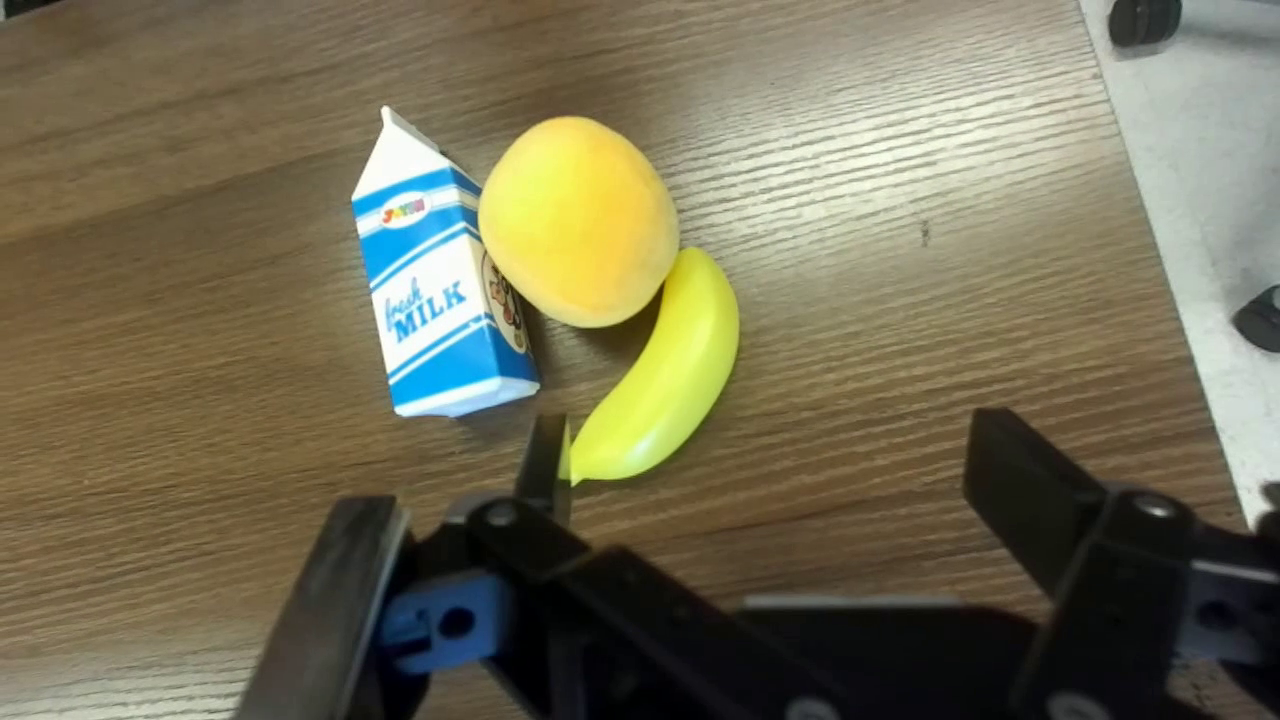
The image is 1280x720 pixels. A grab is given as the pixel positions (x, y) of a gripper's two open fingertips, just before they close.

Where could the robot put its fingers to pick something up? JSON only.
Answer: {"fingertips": [[498, 313], [681, 153]]}

